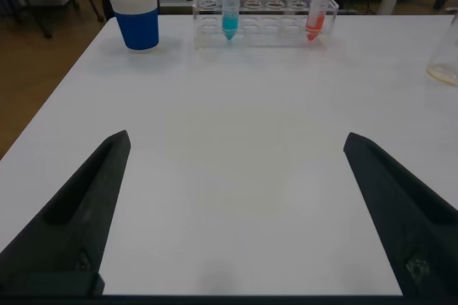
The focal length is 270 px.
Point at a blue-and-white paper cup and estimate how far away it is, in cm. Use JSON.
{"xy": [136, 12], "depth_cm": 42.4}
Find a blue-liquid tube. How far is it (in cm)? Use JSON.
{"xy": [229, 25], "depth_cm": 46.2}
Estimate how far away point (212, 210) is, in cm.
25.9
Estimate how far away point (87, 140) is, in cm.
32.5
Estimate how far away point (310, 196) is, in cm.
27.0
